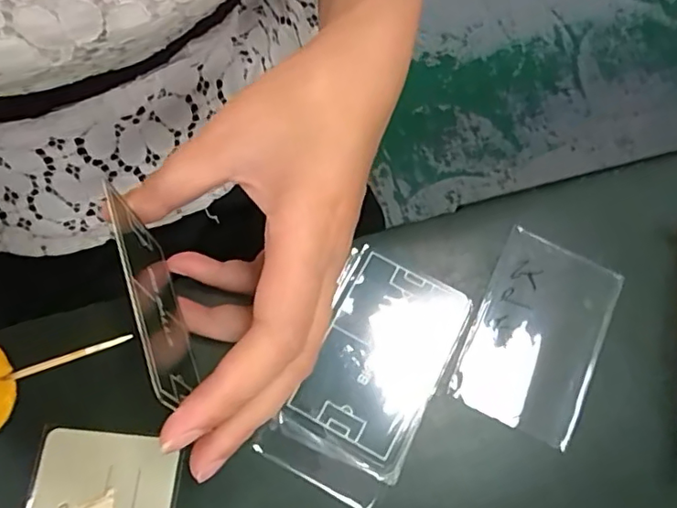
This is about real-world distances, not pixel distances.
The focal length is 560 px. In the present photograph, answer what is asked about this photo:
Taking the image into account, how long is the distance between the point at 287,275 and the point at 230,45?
22.1cm

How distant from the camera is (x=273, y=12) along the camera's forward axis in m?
0.377

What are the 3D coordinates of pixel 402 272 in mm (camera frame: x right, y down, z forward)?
(30, 8, 259)

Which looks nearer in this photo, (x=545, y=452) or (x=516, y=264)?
(x=545, y=452)

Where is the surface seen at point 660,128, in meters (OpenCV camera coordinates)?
(0.678, -0.263, 1.162)

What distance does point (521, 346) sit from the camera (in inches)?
10.01

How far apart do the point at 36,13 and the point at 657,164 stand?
0.295 metres

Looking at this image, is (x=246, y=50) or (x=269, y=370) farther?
(x=246, y=50)

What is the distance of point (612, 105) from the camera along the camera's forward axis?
1.212 metres

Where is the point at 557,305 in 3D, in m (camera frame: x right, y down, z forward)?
(0.103, 0.024, 0.260)

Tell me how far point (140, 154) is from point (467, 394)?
0.782 feet

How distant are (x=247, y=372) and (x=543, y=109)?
1.153 meters

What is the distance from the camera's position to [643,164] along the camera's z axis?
0.943 ft

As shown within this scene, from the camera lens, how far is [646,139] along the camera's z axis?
114.2 cm

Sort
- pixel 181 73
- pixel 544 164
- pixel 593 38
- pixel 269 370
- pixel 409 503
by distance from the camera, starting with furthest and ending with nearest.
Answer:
pixel 593 38, pixel 544 164, pixel 181 73, pixel 409 503, pixel 269 370

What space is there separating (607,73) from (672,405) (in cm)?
117.8

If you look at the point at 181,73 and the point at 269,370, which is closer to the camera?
the point at 269,370

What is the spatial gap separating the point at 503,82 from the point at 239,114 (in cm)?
109.6

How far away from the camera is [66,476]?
0.228 m

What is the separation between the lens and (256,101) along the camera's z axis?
0.684ft

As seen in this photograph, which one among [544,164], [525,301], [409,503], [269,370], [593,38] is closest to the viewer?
[269,370]

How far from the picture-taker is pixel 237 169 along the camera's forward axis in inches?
8.29

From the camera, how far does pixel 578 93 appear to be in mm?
1200
